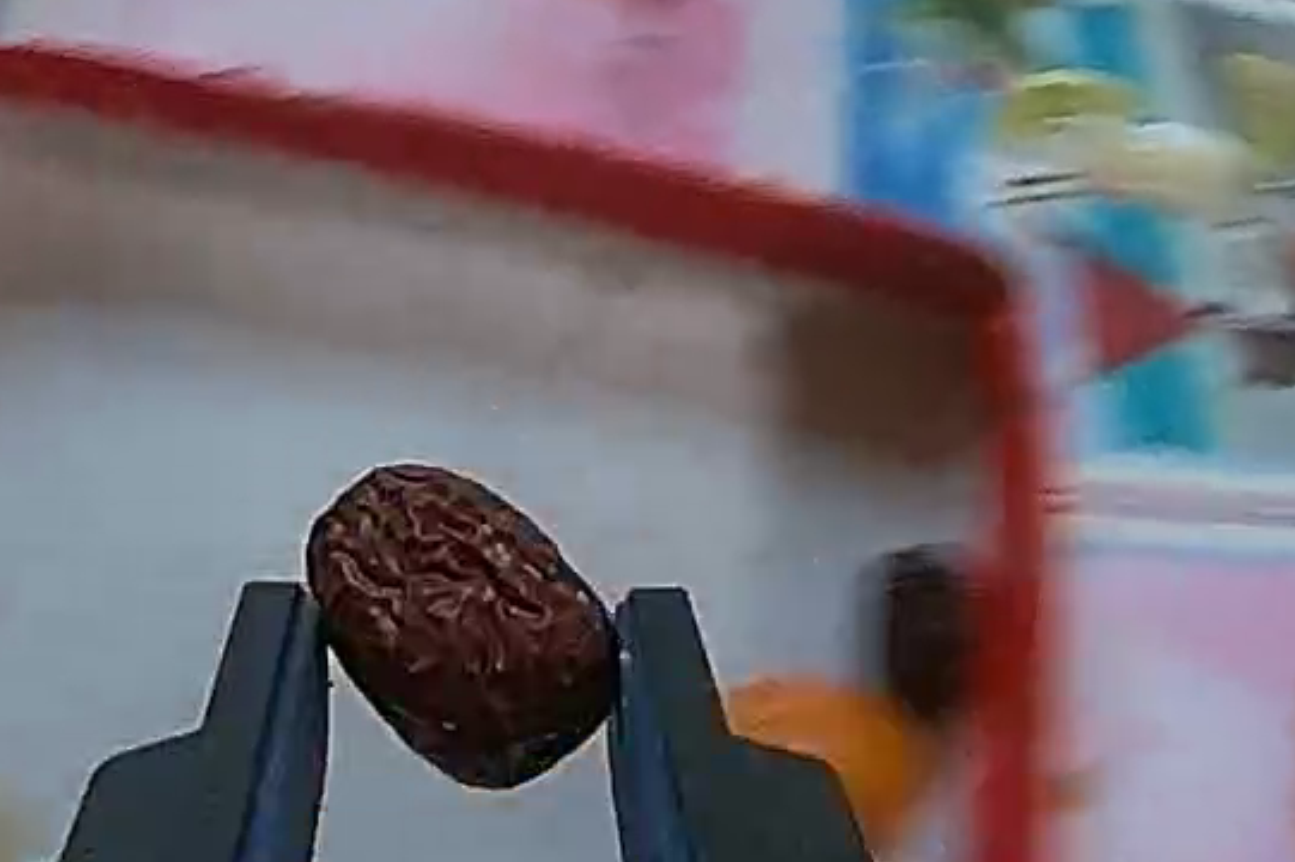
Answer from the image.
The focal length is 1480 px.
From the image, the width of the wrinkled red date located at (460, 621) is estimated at 2 centimetres.
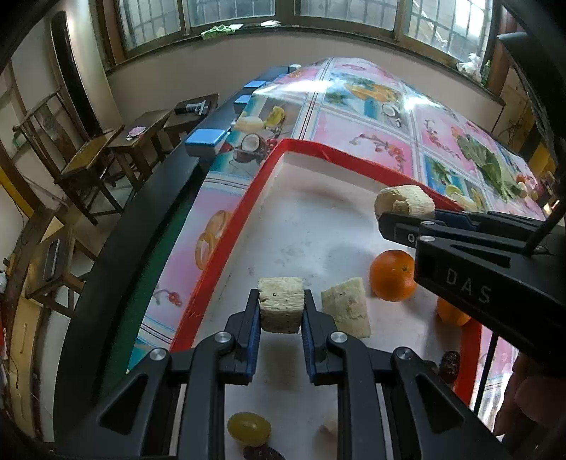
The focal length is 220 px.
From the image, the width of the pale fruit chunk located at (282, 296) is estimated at 2 centimetres.
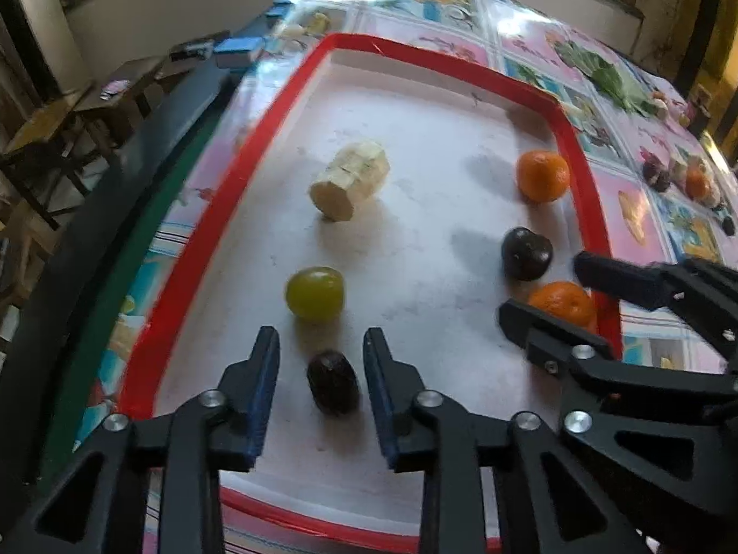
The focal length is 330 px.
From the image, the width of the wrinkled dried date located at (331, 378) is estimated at 2 centimetres.
